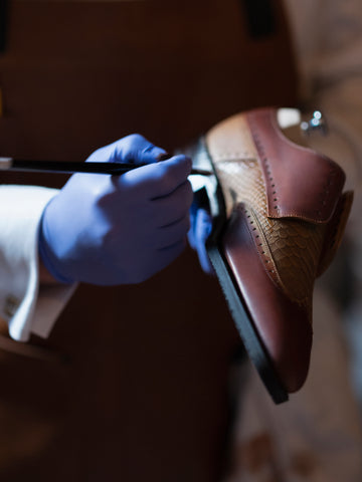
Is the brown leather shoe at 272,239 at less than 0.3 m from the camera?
no
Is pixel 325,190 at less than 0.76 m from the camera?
yes
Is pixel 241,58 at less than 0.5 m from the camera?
no
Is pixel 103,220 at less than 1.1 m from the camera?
yes
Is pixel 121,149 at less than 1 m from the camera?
yes
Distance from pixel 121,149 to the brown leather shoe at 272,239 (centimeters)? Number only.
15.6
